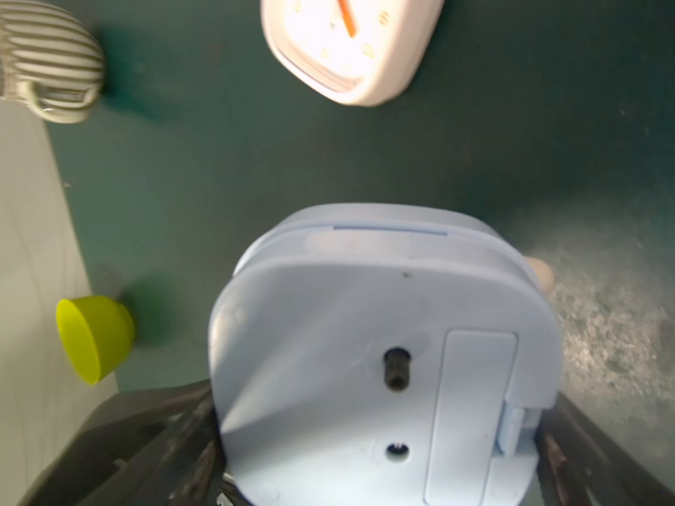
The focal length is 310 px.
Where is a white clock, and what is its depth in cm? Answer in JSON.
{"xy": [349, 10], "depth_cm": 16.1}
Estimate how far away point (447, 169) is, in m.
0.185
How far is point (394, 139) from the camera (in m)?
0.198
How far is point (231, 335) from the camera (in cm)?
7.8
